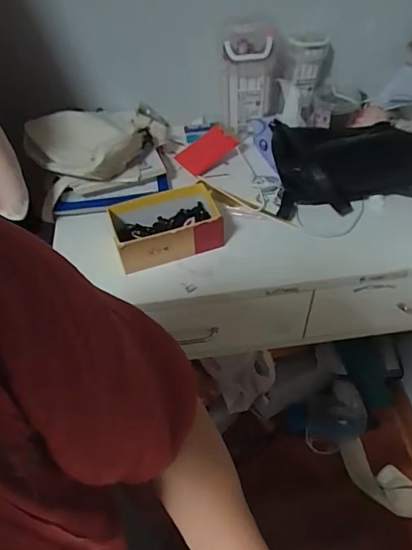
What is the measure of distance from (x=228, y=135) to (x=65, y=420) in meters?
0.752

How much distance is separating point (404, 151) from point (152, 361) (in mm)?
669

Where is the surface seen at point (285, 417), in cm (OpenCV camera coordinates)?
(25.0, 44.4, 128.5)

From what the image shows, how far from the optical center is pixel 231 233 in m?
0.766

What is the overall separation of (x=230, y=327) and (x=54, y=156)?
419 millimetres

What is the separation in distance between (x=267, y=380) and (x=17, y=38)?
967 millimetres

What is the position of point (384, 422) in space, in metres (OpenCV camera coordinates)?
(0.542, 0.446, 1.240)

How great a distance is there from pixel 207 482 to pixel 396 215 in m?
0.591

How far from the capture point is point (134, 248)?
66.9 centimetres

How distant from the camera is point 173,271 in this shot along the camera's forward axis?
28.45 inches

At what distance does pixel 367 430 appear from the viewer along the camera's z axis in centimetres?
124.5

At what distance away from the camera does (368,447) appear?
4.069ft

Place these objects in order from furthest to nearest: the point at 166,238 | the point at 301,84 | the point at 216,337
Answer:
the point at 301,84 → the point at 216,337 → the point at 166,238

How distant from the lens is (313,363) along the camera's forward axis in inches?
49.81

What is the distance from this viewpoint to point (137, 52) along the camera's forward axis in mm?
899

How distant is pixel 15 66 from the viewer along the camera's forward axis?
0.986m

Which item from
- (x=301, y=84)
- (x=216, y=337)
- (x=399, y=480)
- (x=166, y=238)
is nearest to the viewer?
(x=166, y=238)

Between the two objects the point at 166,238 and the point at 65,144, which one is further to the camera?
the point at 65,144

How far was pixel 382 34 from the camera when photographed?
3.131ft

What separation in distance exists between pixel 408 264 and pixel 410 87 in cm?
38.7

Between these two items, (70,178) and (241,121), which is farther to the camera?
(241,121)

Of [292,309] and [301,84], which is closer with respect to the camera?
[292,309]

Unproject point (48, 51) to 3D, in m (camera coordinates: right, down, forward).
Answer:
(-0.324, -0.458, 0.941)
